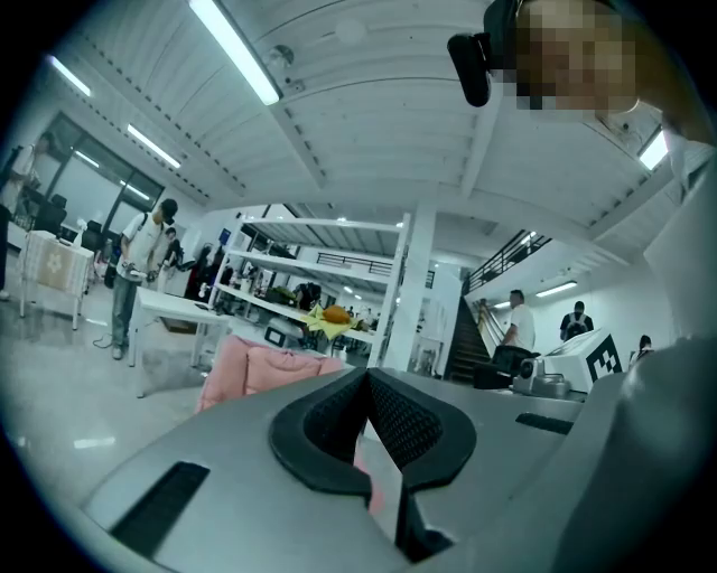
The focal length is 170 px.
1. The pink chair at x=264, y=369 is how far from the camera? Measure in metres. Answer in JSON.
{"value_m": 0.68}
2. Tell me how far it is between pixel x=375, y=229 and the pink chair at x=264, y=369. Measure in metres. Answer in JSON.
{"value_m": 1.17}
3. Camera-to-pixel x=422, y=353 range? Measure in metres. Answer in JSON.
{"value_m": 3.36}
